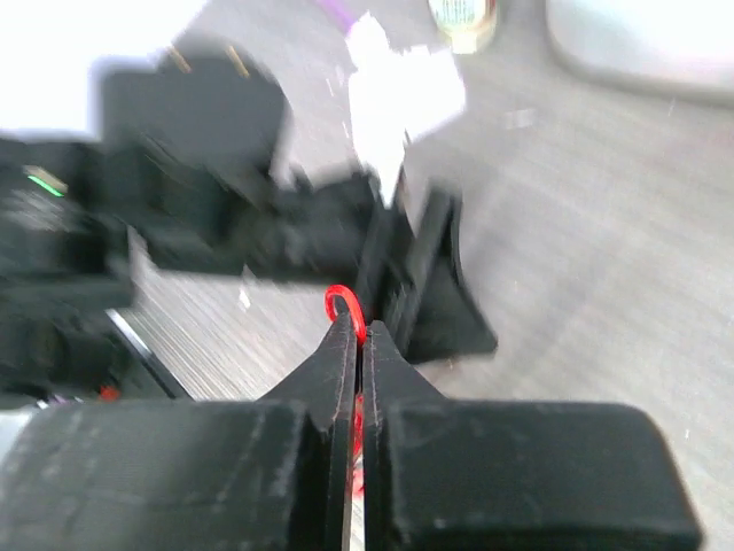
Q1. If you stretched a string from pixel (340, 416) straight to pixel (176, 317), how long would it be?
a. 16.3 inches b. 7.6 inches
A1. a

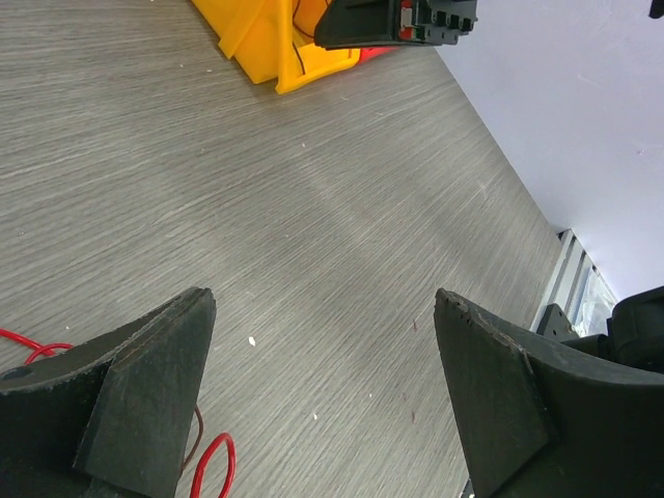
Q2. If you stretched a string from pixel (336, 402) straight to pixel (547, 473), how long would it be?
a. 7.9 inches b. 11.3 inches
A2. a

